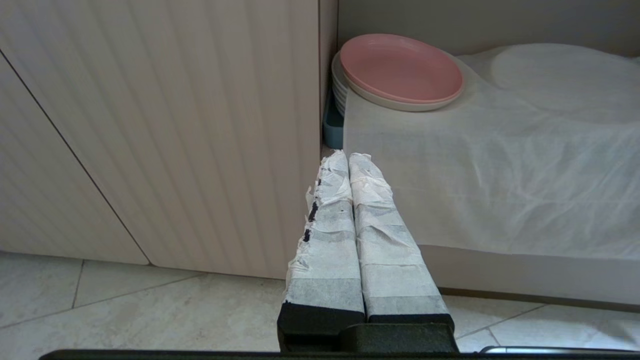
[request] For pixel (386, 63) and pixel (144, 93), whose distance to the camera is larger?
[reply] The farther one is pixel (386, 63).
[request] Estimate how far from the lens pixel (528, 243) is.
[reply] Close to 55.9 cm.
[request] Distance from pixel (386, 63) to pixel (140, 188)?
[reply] It comes to 47.7 cm.
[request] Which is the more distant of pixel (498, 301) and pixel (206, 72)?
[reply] Pixel (498, 301), it's more distant.
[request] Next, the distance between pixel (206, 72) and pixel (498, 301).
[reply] Somewhere around 78.4 cm.
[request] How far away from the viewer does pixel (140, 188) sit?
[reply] Close to 56.6 cm.
